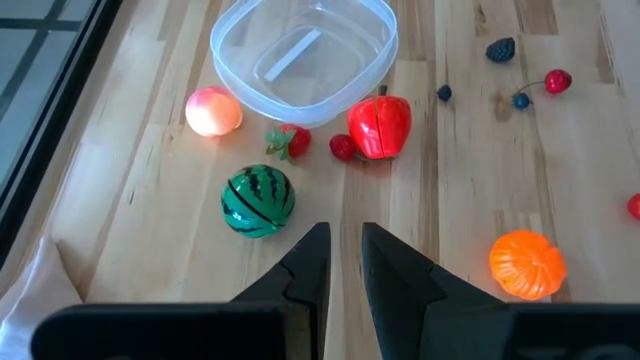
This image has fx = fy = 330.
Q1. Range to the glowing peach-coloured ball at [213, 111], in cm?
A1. Looks like 30.8 cm.

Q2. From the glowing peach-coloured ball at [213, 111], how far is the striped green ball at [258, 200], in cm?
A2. It's about 11.5 cm.

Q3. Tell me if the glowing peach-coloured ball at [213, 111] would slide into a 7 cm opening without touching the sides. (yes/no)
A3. yes

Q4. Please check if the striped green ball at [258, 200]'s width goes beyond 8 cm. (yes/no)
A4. no

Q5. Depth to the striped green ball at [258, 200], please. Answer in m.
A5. The striped green ball at [258, 200] sits about 0.250 m away.

